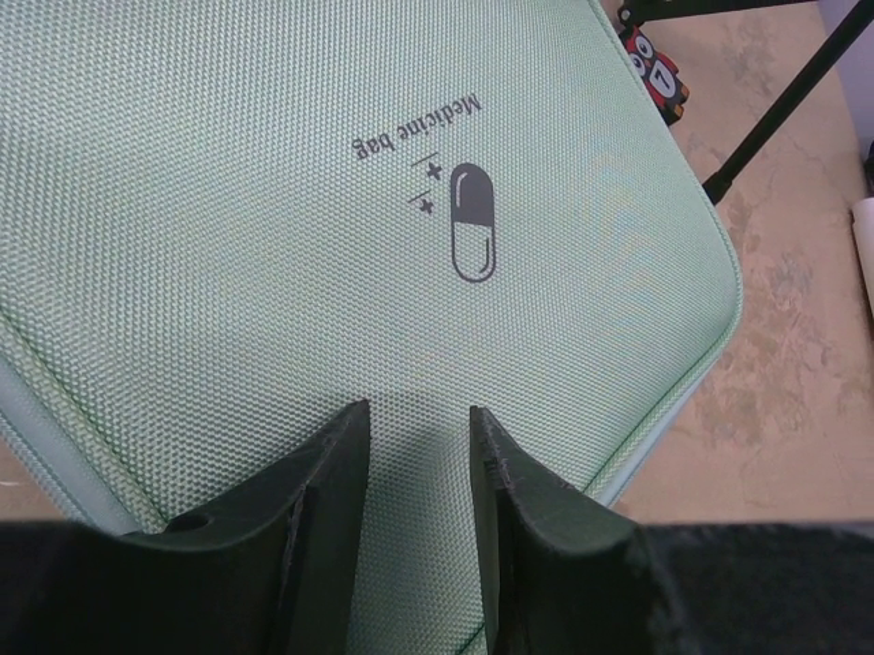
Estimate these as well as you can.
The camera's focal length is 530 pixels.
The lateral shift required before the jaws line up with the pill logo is 0.7in to the right.
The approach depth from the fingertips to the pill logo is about 2.7in.
